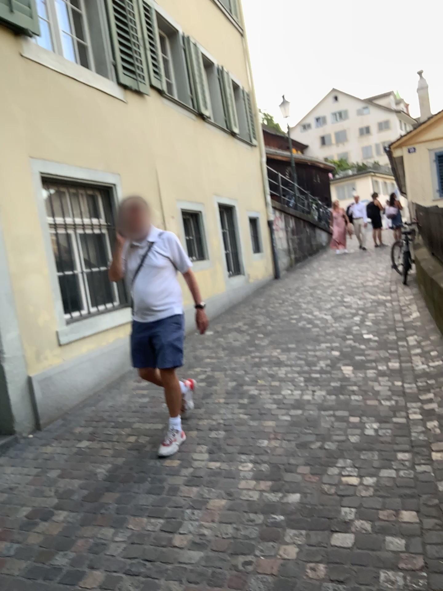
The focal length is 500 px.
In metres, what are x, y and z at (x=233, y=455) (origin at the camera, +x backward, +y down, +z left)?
(-3.16, 1.03, -0.07)

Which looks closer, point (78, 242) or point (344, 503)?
point (344, 503)

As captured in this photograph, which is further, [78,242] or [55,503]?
[78,242]

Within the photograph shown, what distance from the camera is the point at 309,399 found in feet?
12.8

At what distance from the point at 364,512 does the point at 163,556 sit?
0.98m

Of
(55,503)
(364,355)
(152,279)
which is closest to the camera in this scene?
(55,503)

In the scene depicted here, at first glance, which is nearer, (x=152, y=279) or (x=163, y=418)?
(x=152, y=279)

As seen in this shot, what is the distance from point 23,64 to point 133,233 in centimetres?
207

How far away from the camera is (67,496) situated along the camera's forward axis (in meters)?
2.92

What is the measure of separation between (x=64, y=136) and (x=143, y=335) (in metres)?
2.49

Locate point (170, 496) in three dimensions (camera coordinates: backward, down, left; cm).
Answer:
(-278, 113, 29)

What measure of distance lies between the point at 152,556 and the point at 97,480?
0.89m

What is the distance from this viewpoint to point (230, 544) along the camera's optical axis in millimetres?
2303

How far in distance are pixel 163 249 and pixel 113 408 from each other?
1619 mm

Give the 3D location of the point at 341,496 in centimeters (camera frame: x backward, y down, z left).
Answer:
(-256, 105, -62)

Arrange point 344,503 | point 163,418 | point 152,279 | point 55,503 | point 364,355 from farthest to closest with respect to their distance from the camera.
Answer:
point 364,355 > point 163,418 > point 152,279 > point 55,503 > point 344,503

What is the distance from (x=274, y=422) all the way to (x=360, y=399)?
708 mm

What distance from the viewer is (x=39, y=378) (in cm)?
405

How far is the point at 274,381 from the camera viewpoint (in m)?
4.45

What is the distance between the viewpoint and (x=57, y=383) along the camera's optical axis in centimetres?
423

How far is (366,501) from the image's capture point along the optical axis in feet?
8.20

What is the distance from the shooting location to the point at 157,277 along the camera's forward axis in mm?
3393

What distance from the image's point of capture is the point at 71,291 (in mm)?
4680
